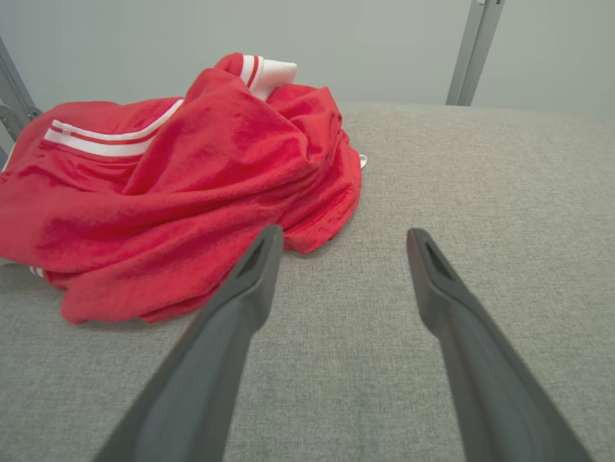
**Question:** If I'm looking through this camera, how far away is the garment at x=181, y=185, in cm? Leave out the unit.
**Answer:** 19

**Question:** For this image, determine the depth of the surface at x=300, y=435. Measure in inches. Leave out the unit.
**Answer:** 6

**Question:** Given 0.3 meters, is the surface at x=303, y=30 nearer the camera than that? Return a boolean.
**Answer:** false

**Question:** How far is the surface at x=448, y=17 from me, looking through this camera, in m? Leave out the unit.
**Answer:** 0.59

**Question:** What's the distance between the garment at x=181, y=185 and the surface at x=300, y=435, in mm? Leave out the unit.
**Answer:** 148

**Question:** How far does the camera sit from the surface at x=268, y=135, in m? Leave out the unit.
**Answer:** 0.19

